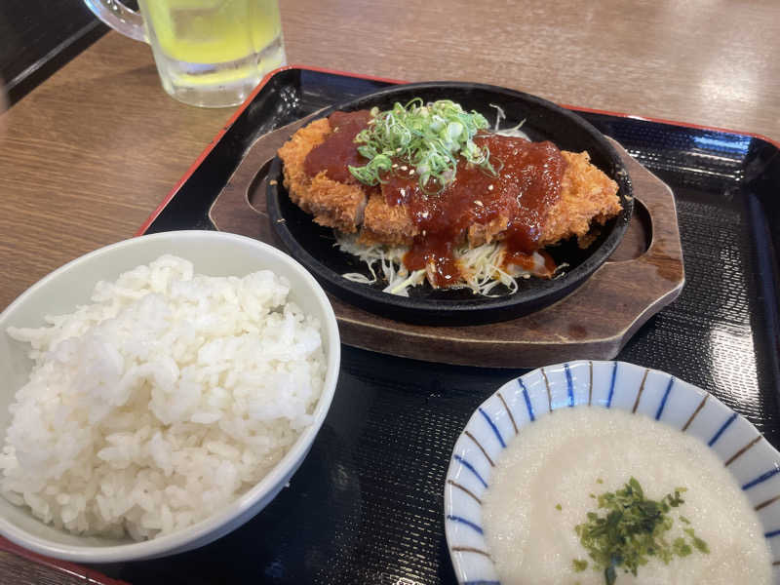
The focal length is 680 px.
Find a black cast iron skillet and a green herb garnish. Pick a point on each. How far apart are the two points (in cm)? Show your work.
Black cast iron skillet: pixel (463, 298), depth ≈ 38.3 cm
Green herb garnish: pixel (421, 142), depth ≈ 39.4 cm
Difference in the image plane ≈ 9.3 cm
Depth difference = 39.4 − 38.3 = 1.1 cm
Straight-line distance = √(difference in the image plane² + depth difference²) = √(9.3² + 1.1²) = 9.4 cm
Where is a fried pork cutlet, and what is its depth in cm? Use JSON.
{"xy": [454, 203], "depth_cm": 38.0}
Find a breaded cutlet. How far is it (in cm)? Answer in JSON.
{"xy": [396, 218], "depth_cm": 38.4}
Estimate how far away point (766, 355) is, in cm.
36.3
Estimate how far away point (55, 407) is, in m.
0.282
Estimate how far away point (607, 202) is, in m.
0.380
